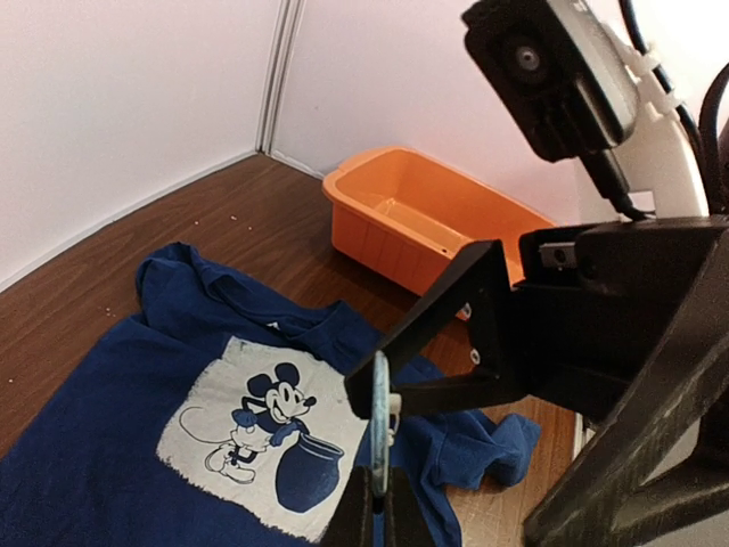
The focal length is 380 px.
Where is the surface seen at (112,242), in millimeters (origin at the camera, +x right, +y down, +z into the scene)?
(-364, -59, 445)

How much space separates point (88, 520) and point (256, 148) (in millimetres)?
755

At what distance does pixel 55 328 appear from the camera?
325 millimetres

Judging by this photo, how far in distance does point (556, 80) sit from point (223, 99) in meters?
0.681

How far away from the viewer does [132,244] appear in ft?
1.489

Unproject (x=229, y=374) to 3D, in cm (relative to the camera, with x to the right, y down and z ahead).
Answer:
(-14.2, 8.7, 35.1)

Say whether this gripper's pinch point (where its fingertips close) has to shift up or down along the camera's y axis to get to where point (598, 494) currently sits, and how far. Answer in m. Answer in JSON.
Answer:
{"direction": "up", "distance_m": 0.024}

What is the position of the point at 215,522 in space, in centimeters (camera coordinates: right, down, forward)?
(-12.9, 19.3, 25.4)

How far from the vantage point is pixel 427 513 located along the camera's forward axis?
30.8 cm

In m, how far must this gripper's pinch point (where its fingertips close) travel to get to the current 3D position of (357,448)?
0.270

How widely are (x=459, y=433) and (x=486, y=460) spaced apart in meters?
0.038

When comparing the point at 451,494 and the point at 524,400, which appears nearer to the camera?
the point at 451,494

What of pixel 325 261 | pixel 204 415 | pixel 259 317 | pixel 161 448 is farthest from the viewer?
pixel 325 261

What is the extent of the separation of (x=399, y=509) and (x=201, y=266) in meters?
0.396

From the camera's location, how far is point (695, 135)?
8.6 cm

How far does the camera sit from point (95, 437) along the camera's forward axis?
10.44 inches

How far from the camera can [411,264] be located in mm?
490

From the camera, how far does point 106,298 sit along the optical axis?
0.380m

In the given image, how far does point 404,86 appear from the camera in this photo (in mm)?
624

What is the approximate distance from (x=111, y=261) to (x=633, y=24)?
21.48 inches

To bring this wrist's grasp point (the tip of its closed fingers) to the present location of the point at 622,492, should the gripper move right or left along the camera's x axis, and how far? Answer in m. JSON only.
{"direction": "right", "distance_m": 0.035}

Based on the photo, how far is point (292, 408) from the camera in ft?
1.170

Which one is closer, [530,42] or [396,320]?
[530,42]

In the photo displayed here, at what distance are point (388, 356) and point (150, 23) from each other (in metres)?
0.565

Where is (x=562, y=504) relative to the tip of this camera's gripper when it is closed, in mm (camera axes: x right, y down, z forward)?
(26, -21, -48)

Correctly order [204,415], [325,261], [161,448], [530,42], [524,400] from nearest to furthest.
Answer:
[530,42] → [161,448] → [204,415] → [524,400] → [325,261]

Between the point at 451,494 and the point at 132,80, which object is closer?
the point at 451,494
